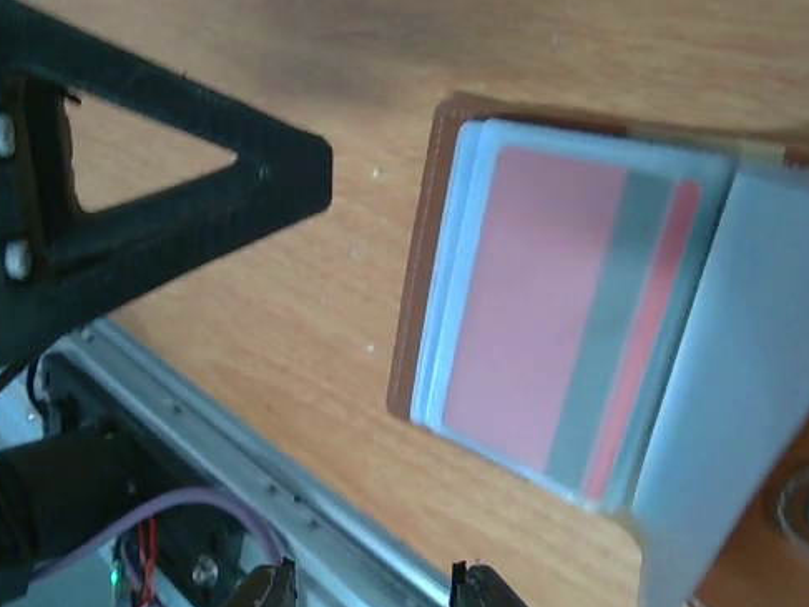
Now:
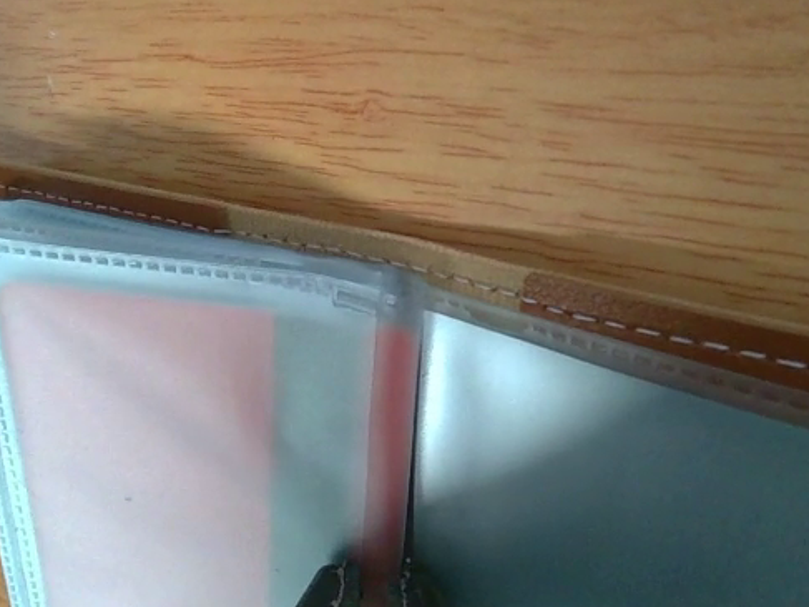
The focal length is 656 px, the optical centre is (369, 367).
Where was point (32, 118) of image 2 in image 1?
[528, 59]
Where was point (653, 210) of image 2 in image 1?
out of view
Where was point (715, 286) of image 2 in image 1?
out of view
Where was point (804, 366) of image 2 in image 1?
out of view
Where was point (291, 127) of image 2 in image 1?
[743, 86]
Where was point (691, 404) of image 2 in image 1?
out of view
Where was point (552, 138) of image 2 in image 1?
out of view
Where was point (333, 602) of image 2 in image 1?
on the gripper
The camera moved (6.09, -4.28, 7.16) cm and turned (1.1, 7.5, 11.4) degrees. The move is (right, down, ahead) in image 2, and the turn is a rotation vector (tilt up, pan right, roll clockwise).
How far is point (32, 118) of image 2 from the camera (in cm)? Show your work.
Same point in image 1: (528, 59)
Lens distortion: small
With the camera's turn undone = (528, 59) rotated by (-1.1, -7.5, -11.4) degrees = (378, 63)
Shift in x = 378 - 32 = 346 px
Pixels from centre = 378 - 369 = 9 px
Depth = (focal length * move right - pixels from centre * move ahead) / shift = (656 * 6.09 - 9 * 7.16) / 346 = (3995.04 - 64.44) / 346 = 3930.6 / 346 = 11.4 cm
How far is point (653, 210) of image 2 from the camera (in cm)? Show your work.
Same point in image 1: out of view, so can't triangulate
Estimated depth: about 6.5 cm
